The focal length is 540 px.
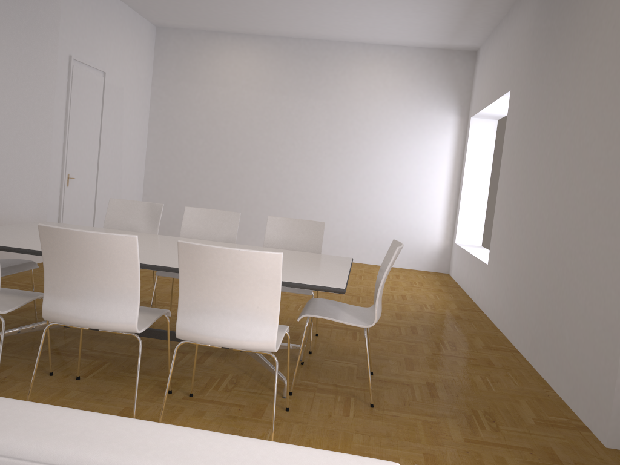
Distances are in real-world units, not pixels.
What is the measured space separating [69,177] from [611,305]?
6087 mm

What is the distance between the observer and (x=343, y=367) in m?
3.69

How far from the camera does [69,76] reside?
21.4 ft

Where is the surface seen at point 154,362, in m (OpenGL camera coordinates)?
(-0.99, -0.90, -3.41)

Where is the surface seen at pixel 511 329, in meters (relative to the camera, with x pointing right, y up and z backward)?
(1.81, -0.97, -4.81)

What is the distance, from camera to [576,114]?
3.83 m

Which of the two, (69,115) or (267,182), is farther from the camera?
(267,182)

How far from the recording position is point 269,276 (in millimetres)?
2362

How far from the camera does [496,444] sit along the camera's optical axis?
2772mm

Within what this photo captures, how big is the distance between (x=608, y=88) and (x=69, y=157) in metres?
5.92

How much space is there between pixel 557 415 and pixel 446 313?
97.7 inches

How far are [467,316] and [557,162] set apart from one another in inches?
84.1

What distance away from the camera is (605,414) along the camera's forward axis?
2.91 metres

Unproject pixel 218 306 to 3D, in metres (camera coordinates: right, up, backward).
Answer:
(-0.41, -0.39, -2.42)

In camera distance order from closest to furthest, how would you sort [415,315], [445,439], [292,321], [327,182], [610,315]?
[445,439] < [610,315] < [292,321] < [415,315] < [327,182]

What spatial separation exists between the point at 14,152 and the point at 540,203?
505 centimetres

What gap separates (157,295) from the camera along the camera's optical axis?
17.0 feet

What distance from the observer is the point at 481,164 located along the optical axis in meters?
8.20

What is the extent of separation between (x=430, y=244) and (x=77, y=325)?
22.2 ft

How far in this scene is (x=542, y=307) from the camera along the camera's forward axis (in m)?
4.08

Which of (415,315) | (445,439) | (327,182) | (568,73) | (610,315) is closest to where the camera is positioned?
(445,439)

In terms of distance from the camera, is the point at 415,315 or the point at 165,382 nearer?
the point at 165,382

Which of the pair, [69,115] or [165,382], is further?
[69,115]
